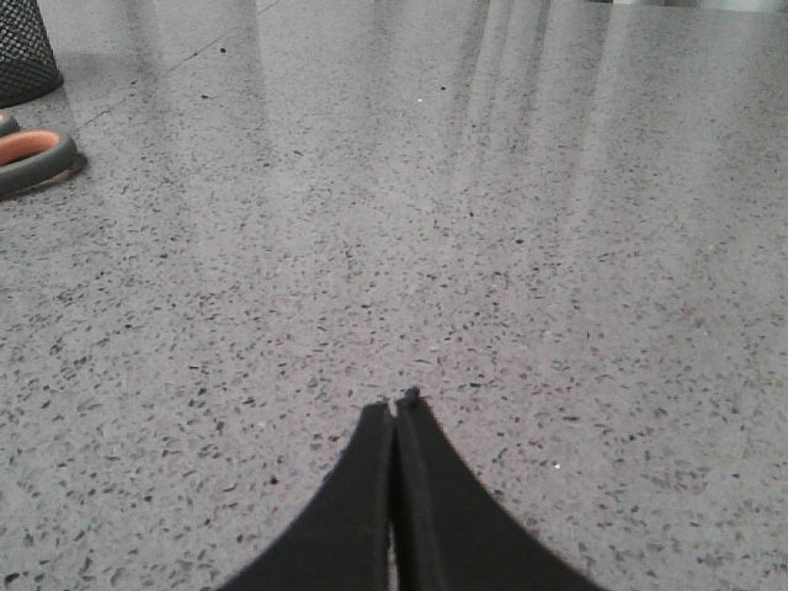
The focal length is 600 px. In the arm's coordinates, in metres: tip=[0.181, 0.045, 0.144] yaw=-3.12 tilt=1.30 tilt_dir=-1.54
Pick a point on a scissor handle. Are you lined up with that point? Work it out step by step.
Scissor handle: pixel (37, 156)
Going straight down, the gripper lands at: (407, 553)
Error right in the image: about -0.159 m
Error up in the image: about 0.180 m
Image right, in the arm's axes = (cos(yaw), sin(yaw)) = (cos(-3.12), sin(-3.12)) = (-1.000, -0.022)
Image up, in the arm's axes = (-sin(yaw), cos(yaw)) = (0.022, -1.000)
Move = error right * image right + error up * image up = -0.159 * (-1.000, -0.022) + 0.180 * (0.022, -1.000) = (0.163, -0.177) m
Target = tip + move = (0.181, 0.045) + (0.163, -0.177) = (0.344, -0.132) m
Distance to move = sqrt(0.163^2 + (-0.177)^2) = 0.241 m
Lined up (within 0.02 m)? 0.241 >= 0.02, so no
